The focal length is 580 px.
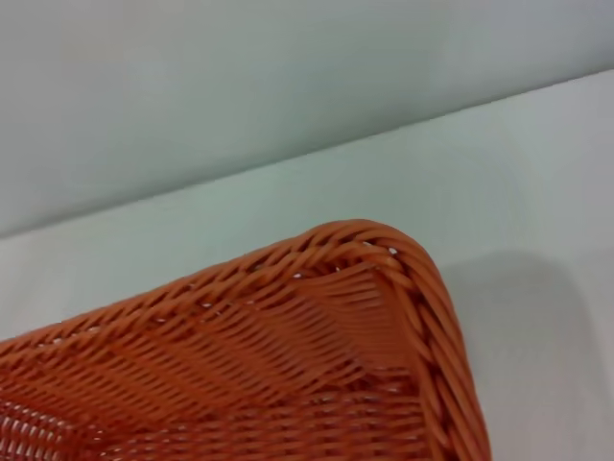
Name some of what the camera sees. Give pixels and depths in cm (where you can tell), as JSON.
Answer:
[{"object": "orange basket", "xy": [422, 289]}, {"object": "table", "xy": [537, 163], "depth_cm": 36.0}]

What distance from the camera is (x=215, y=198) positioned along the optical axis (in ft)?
1.602

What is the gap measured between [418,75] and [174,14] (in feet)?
0.543

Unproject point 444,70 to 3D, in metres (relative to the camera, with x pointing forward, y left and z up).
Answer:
(0.397, -0.089, 0.110)

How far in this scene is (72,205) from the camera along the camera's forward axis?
21.94 inches

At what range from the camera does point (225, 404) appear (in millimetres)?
329

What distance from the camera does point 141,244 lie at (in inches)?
19.68

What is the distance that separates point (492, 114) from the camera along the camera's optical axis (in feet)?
1.317

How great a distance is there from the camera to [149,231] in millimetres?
505

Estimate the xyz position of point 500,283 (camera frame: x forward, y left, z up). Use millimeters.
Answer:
(335, -107, -30)

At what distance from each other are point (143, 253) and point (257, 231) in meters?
0.114

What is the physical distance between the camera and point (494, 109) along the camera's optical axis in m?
0.403

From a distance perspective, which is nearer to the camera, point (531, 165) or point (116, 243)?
point (531, 165)

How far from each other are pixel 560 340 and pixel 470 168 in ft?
0.425

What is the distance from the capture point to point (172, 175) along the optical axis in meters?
0.514

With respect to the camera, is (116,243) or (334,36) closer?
(334,36)

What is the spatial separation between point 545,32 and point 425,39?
74 mm
